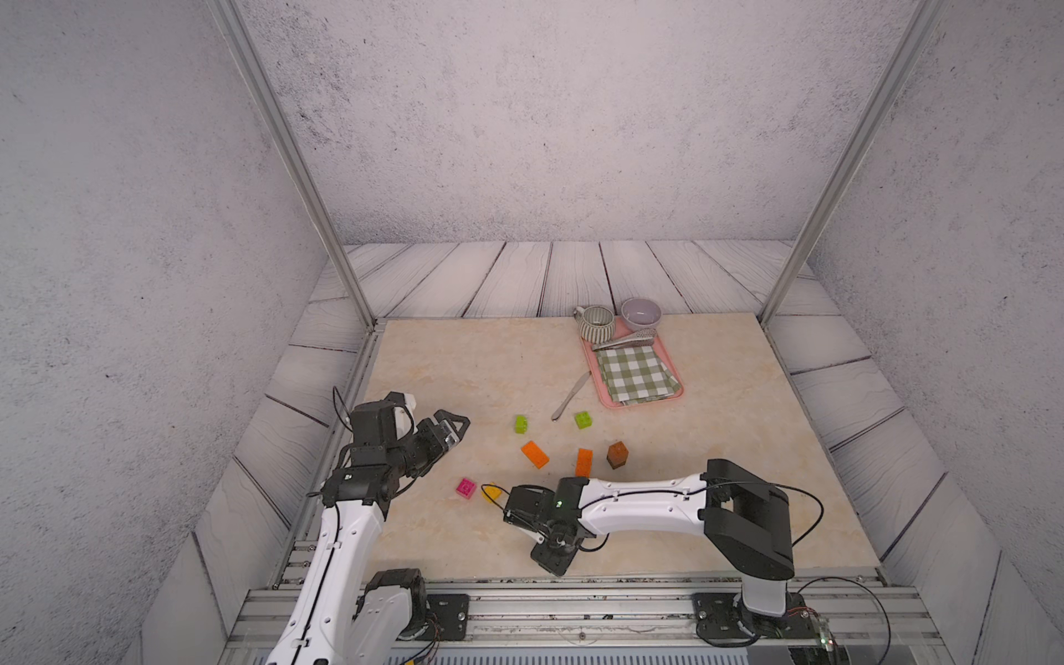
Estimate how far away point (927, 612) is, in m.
0.751
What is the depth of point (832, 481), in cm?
91.4
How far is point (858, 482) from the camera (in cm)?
91.5
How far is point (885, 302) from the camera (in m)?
0.837
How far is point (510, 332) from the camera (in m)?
1.212
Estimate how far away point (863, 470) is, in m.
0.902
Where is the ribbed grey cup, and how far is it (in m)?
(597, 323), 1.129 m
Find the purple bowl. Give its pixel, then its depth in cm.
(642, 314), 120.4 cm
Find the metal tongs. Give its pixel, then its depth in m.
(642, 338), 1.128 m
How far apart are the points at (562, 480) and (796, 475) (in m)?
0.613
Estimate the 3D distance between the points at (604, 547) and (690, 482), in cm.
26.8
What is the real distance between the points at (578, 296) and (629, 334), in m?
0.193
